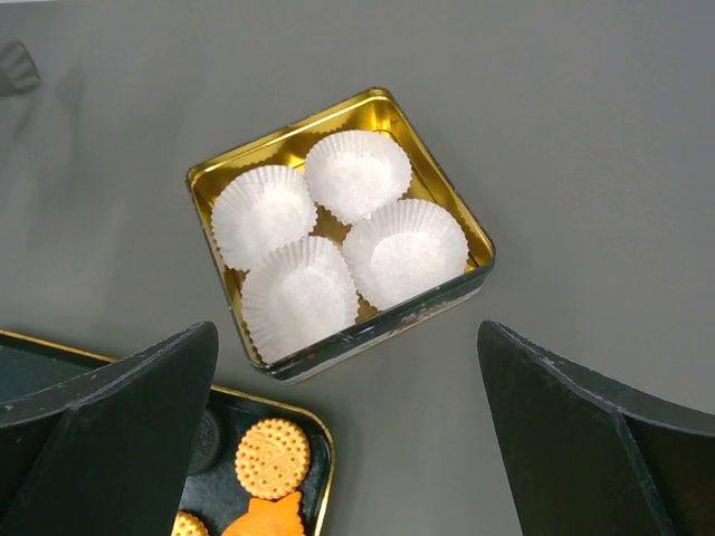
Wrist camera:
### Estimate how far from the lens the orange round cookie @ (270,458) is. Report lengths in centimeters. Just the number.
27.9

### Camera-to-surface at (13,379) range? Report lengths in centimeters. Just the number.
33.1

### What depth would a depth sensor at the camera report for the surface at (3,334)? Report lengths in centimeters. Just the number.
33.0

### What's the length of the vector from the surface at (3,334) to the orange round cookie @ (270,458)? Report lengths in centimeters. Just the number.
23.1

